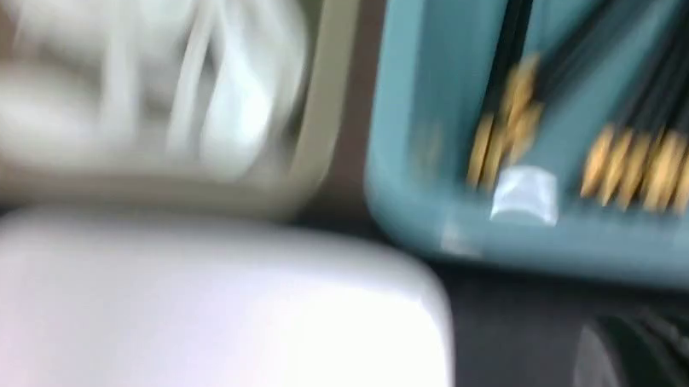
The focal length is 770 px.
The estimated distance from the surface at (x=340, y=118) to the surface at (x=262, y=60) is 92mm.
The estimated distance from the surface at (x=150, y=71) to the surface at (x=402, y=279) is 160mm.
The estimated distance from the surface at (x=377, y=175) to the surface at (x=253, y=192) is 47mm.
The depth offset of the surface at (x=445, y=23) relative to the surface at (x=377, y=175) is 64mm.
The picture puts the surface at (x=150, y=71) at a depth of 382mm.
